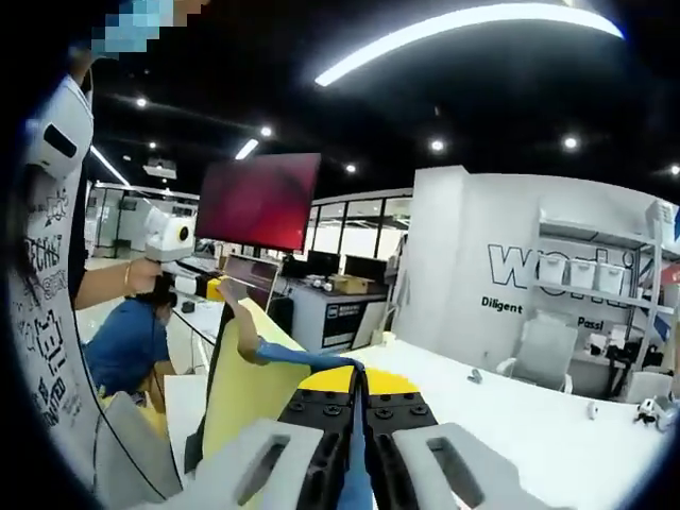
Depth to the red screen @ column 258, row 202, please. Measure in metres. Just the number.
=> 0.88
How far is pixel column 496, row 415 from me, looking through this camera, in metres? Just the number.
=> 0.52
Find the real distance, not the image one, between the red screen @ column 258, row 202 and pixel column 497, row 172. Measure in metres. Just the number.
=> 3.02
